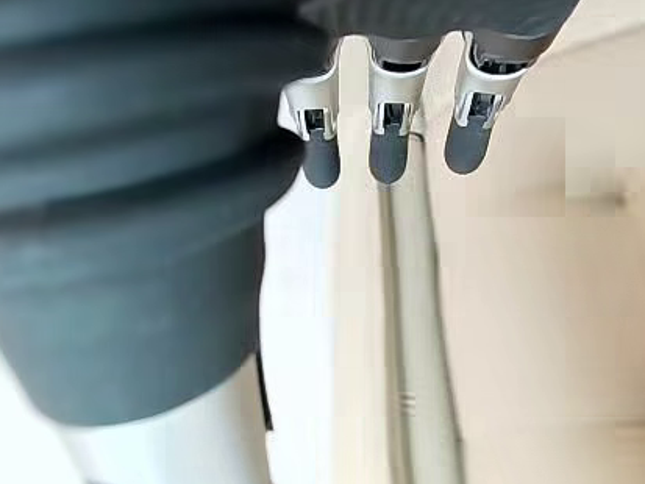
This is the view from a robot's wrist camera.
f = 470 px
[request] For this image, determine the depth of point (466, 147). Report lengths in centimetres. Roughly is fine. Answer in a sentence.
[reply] The photo places point (466, 147) at a depth of 16 cm.
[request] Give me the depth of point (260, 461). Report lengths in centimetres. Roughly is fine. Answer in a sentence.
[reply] In camera coordinates, point (260, 461) has a depth of 7 cm.
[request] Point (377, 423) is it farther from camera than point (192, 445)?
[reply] yes
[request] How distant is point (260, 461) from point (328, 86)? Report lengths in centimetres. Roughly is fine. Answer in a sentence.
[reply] The distance from point (328, 86) to point (260, 461) is 10 cm.
